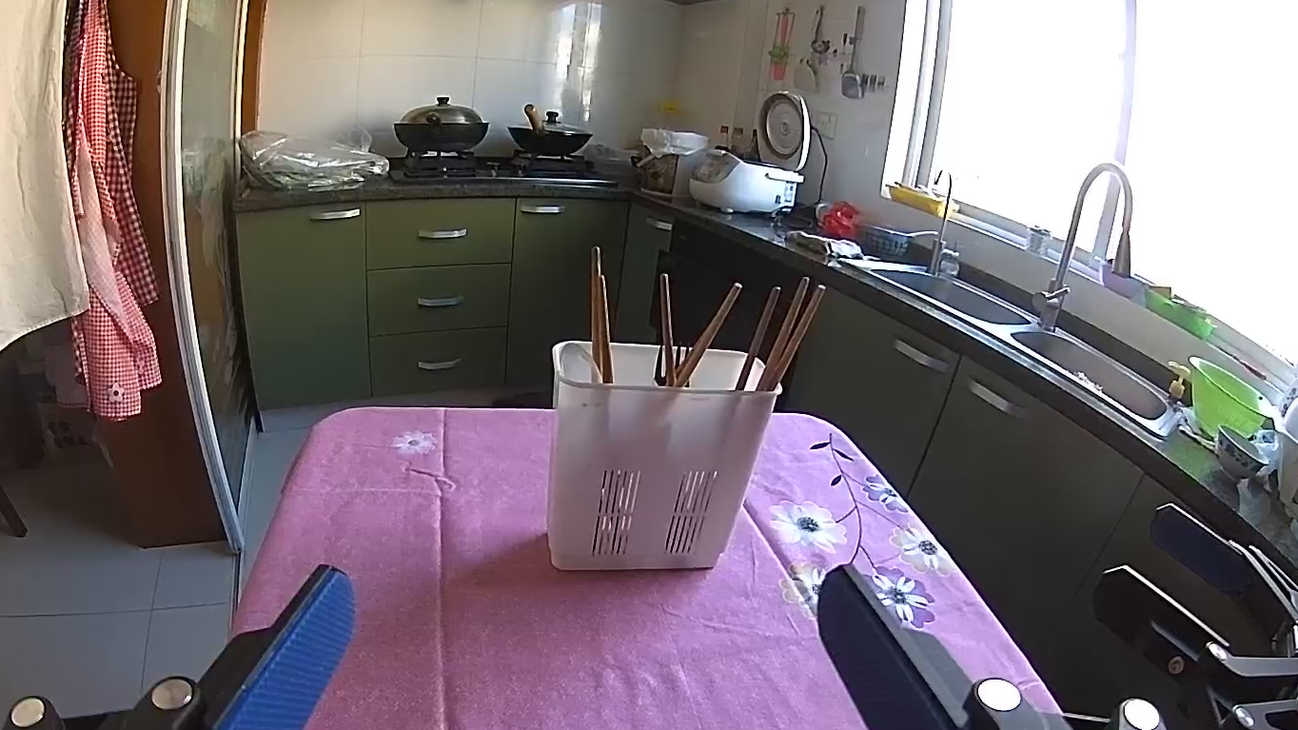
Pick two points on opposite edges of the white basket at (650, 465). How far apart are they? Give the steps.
Real span ≈ 13.6 cm
Edges: (552, 455), (754, 462)
Span in pixels = √((754 − 552)² + (462 − 455)²) = 202 px
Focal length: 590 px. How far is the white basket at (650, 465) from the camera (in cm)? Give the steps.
Distance from the camera = focal length × real span / span in pixels = 590 × 13.6 / 202 = 39.7 cm
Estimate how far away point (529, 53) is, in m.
2.001
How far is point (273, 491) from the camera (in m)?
1.529
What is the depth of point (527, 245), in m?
1.838
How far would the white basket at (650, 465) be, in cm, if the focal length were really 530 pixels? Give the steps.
Distance from the camera = focal length × real span / span in pixels = 530 × 13.6 / 202 = 35.7 cm
